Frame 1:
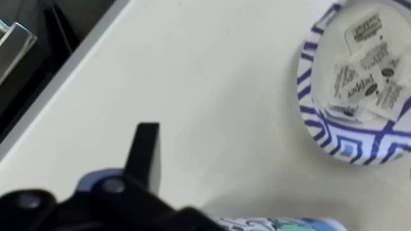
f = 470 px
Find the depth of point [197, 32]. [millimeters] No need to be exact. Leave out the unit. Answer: 319
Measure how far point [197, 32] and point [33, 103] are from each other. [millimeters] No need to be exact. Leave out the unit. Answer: 123
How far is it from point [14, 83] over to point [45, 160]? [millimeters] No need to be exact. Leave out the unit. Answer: 75
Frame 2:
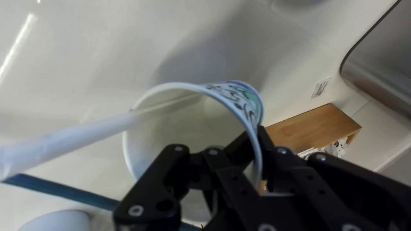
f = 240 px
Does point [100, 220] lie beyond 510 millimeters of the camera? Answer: no
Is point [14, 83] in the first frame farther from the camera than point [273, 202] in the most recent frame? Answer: yes
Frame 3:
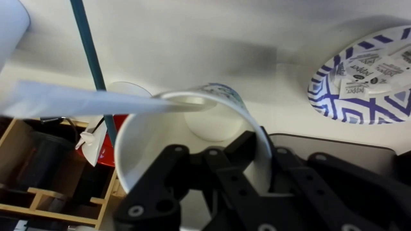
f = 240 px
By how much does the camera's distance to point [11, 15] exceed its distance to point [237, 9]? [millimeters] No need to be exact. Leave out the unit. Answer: 33
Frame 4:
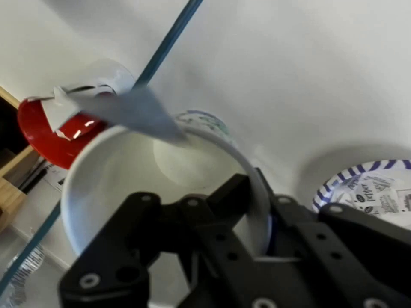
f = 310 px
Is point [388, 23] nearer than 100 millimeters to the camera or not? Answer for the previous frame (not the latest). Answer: no
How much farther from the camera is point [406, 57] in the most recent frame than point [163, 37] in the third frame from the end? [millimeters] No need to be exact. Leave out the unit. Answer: 91
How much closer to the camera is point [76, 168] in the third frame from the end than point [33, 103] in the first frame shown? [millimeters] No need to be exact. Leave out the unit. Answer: 96
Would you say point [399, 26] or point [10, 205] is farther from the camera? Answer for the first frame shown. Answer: point [399, 26]
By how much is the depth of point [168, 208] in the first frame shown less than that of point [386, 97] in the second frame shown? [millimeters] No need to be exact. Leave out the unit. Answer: 182
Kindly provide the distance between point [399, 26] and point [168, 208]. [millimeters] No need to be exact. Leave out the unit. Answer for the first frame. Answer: 321
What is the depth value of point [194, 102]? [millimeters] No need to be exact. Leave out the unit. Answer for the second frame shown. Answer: 233
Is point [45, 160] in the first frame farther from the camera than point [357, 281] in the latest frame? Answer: yes
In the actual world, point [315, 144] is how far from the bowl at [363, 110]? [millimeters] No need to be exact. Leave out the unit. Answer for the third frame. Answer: 135
